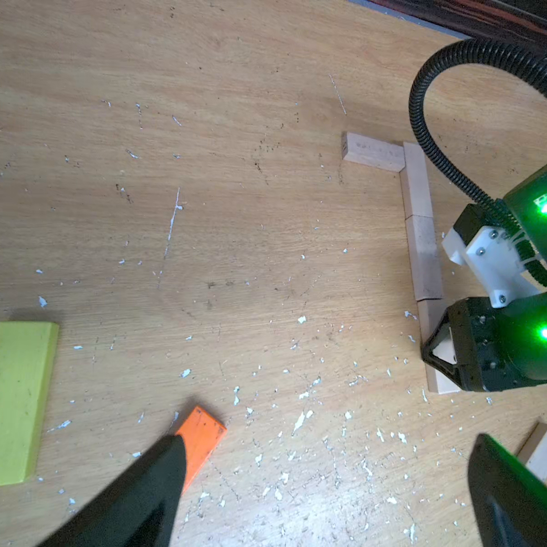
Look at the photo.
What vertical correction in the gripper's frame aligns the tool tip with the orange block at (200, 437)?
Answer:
Down by 10.8 centimeters.
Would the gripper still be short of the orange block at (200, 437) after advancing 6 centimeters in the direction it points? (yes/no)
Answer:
Yes.
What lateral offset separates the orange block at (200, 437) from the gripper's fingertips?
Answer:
Left by 8.5 centimeters.
